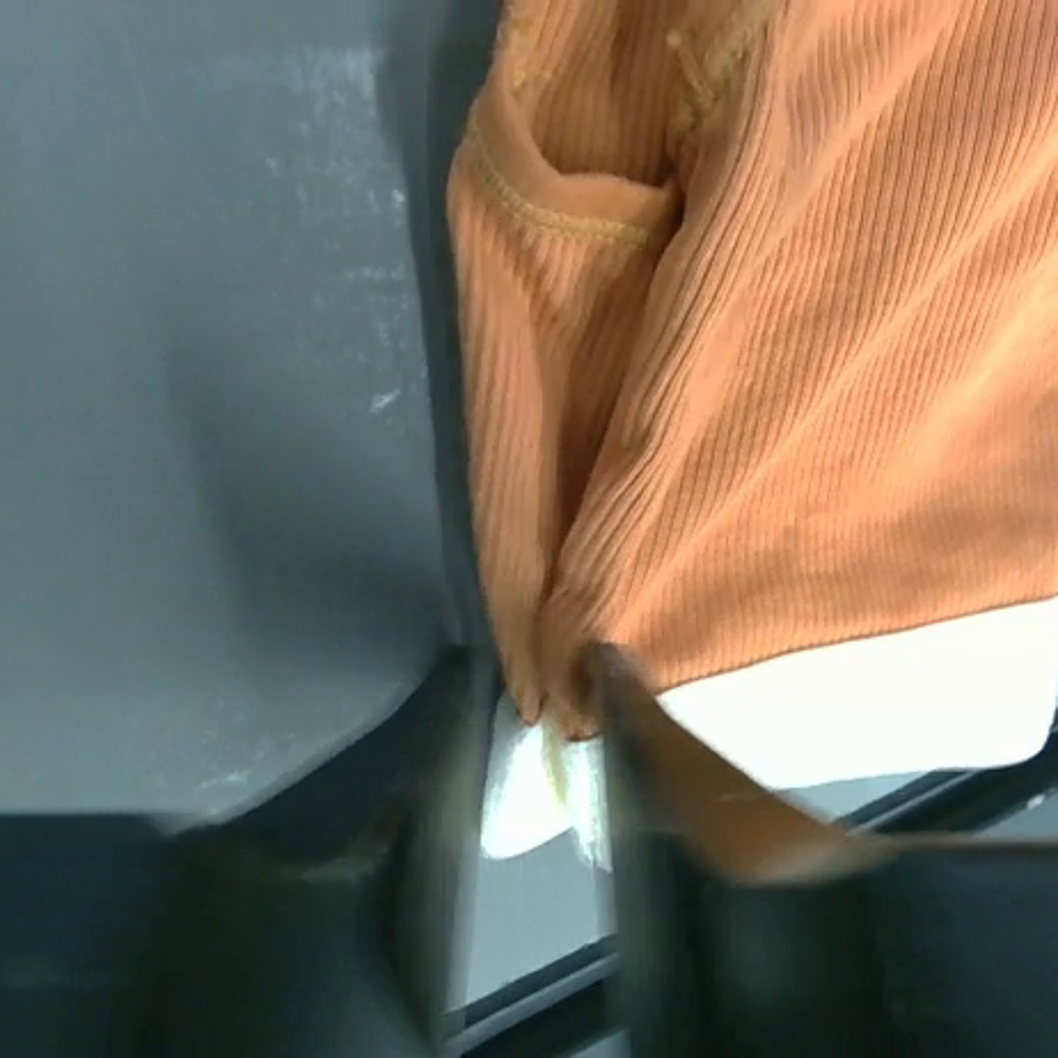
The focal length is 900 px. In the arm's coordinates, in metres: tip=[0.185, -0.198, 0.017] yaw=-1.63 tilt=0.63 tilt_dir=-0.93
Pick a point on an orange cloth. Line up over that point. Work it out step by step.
Orange cloth: pixel (802, 257)
Where the gripper would land: (532, 666)
Gap right in the picture ≈ 0.042 m
Gap up in the picture ≈ 0.063 m
Picture right, in the arm's axes = (cos(yaw), sin(yaw)) = (cos(-1.63), sin(-1.63)) = (-0.059, -0.998)
Picture up, in the arm's axes = (-sin(yaw), cos(yaw)) = (0.998, -0.059)
Move = gap right * picture right + gap up * picture up = 0.042 * (-0.059, -0.998) + 0.063 * (0.998, -0.059) = (0.060, -0.046) m
Goal = tip + move = (0.185, -0.198) + (0.060, -0.046) = (0.245, -0.244) m
Length of the move = sqrt(0.060^2 + (-0.046)^2) = 0.076 m
Lined up to begin with (within 0.02 m)? 0.076 >= 0.02, so no
